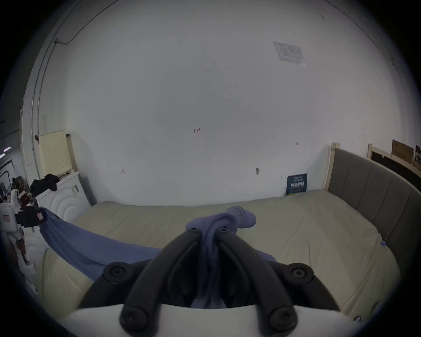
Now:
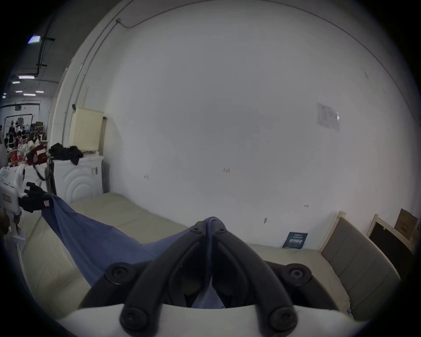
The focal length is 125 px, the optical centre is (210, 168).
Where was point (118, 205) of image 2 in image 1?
[106, 212]
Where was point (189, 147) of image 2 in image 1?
[151, 121]
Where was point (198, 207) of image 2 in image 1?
[182, 181]
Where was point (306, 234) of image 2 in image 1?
[305, 175]
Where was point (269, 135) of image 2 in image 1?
[230, 80]
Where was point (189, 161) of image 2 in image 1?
[156, 135]
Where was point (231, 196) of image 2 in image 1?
[211, 156]
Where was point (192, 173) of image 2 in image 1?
[163, 147]
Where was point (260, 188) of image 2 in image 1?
[239, 137]
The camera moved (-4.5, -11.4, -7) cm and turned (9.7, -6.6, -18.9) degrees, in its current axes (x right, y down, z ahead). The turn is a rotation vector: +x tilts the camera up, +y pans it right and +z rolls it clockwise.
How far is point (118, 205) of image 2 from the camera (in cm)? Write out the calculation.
Match in image 1: (106, 212)
Lens distortion: too large to triangulate
Estimated depth ≈ 84.4 cm
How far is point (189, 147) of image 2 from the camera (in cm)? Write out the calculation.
Match in image 1: (151, 121)
Lens distortion: too large to triangulate
Estimated depth ≈ 83.9 cm
